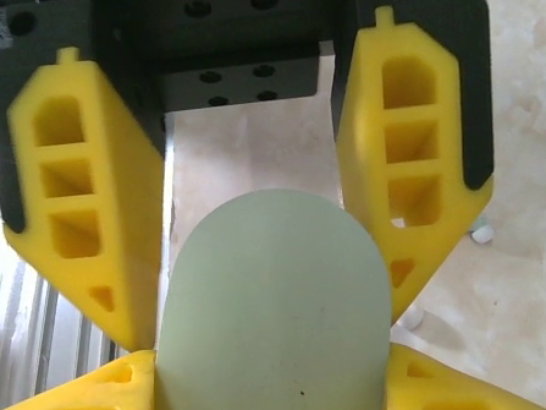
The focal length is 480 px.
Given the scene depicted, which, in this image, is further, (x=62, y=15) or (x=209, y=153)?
(x=209, y=153)

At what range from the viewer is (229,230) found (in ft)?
0.28

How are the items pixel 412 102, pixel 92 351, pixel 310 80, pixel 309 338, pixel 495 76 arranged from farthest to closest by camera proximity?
pixel 495 76
pixel 92 351
pixel 310 80
pixel 412 102
pixel 309 338

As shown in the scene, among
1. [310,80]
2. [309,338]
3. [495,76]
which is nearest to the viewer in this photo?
[309,338]

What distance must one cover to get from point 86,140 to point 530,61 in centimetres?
35.3

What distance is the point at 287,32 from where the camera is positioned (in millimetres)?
128

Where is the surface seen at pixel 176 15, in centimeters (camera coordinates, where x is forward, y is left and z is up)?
(11.6, 2.4, 4.7)

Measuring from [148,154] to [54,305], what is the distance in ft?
0.86

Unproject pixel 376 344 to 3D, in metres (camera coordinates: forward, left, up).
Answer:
(0.082, -0.017, -0.024)

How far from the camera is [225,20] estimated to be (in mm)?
120

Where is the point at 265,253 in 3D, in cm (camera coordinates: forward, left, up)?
(8.4, 0.1, -0.8)

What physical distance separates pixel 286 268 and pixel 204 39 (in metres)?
0.07

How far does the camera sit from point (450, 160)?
0.313ft

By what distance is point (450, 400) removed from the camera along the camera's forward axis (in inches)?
2.77

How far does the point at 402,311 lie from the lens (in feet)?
0.33

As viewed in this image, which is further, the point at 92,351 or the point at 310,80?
the point at 92,351

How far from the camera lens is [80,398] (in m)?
0.07

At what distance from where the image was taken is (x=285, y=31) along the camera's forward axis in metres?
0.13

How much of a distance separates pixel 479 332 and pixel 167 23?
253 mm

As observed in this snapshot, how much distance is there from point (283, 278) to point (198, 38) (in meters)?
0.07

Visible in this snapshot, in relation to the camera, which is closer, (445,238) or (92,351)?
(445,238)

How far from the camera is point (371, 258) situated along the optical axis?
85 millimetres

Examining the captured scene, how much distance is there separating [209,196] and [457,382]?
29.2 cm
